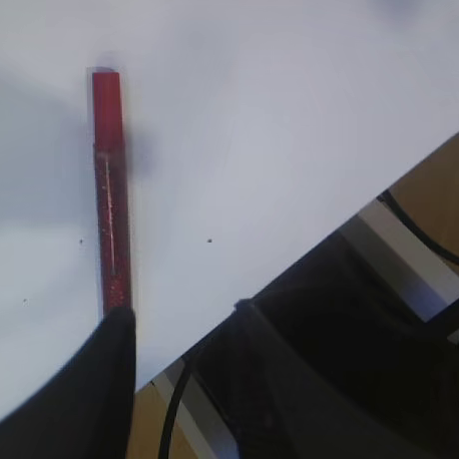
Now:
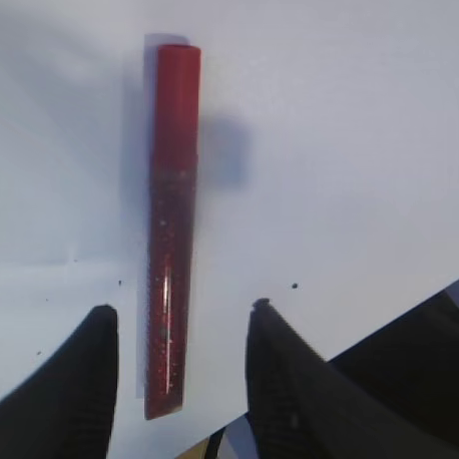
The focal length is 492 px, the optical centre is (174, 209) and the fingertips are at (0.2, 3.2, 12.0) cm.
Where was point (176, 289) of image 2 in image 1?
[119, 234]
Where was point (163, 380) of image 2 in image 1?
[115, 308]
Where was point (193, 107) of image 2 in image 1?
[117, 110]
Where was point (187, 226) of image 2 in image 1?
[123, 191]
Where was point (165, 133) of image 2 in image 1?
[100, 128]
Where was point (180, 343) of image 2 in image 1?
[126, 278]
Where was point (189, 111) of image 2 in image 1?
[114, 113]
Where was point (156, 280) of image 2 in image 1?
[104, 231]
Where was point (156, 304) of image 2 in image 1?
[106, 249]
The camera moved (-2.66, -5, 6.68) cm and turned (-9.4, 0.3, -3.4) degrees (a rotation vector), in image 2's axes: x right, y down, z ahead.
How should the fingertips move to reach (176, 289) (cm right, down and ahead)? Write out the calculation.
Same point in image 1: (119, 234)
Lens distortion: small
Corrected for the turn = (119, 234) rotated by (9.4, -0.3, 3.4) degrees = (117, 150)
Shift in y = 150 - 289 = -139 px
Pixels from centre = 150 - 209 = -59 px
Depth = (focal length · move down - pixels from centre · move ahead) / shift = (492 · (-5) - (-59) · 6.68) / (-139) = (-2460 - (-394.12)) / (-139) = -2065.88 / (-139) = 14.9 cm
Right of the camera = (x - centre x) · depth / focal length = (176 - 174) · 14.9 / 492 = 0.1 cm
Down from the camera = (y - centre y) · depth / focal length = (289 - 209) · 14.9 / 492 = 2.4 cm
Offset = (right, down, depth) - fingertips = (0.1, 2.4, 14.9) - (0.2, 3.2, 12.0) = (-0.1, -0.8, 2.9) cm
If I closed now, would that point be between the fingertips? no
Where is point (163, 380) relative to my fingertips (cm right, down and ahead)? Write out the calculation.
Same point in image 1: (115, 308)
Lens distortion: small
Corrected for the turn = (115, 308) rotated by (9.4, -0.3, 3.4) degrees = (110, 222)
Shift in y = 222 - 380 = -158 px
Pixels from centre = 222 - 209 = 13 px
Depth = (focal length · move down - pixels from centre · move ahead) / shift = (492 · (-5) - 13 · 6.68) / (-158) = (-2460 - 86.84) / (-158) = -2546.84 / (-158) = 16.1 cm
Right of the camera = (x - centre x) · depth / focal length = (163 - 174) · 16.1 / 492 = -0.4 cm
Down from the camera = (y - centre y) · depth / focal length = (380 - 209) · 16.1 / 492 = 5.6 cm
Offset = (right, down, depth) - fingertips = (-0.4, 5.6, 16.1) - (0.2, 3.2, 12.0) = (-0.6, 2.4, 4.1) cm
If I closed now, would that point be between the fingertips? no
